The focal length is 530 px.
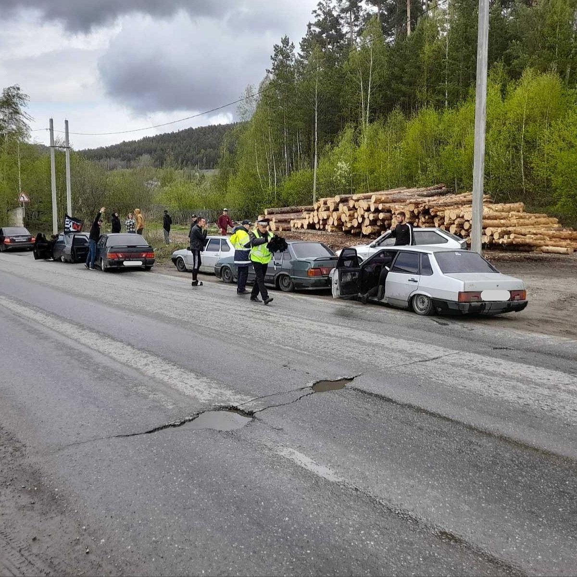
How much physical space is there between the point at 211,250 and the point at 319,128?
3463 cm

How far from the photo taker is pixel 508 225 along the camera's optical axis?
19.9m

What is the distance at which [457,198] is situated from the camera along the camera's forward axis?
73.3ft

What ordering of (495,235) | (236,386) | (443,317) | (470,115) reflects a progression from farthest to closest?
1. (470,115)
2. (495,235)
3. (443,317)
4. (236,386)

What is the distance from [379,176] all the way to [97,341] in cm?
3120

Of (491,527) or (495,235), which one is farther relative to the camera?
(495,235)

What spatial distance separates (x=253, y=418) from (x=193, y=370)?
65.8 inches

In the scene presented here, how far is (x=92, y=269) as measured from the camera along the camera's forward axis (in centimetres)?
2009

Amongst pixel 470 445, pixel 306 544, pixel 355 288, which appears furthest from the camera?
pixel 355 288

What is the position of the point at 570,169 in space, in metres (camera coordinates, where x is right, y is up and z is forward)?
(12.53, 5.28, 23.56)

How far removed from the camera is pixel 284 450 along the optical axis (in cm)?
401

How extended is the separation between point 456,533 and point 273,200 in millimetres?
46557

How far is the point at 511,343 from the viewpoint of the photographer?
7828 millimetres

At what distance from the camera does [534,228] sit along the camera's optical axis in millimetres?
19766

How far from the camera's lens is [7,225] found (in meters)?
47.5

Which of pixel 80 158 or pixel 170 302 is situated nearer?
pixel 170 302

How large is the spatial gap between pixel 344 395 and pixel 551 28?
136 feet

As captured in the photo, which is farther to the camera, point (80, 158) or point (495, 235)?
point (80, 158)

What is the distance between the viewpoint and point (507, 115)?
98.5ft

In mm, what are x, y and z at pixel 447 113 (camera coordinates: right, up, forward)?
(10320, 11350, 34500)

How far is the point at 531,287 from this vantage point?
1343 centimetres

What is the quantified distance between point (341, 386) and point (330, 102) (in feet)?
152

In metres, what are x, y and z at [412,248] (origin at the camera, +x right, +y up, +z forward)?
(2.50, 0.81, 10.70)
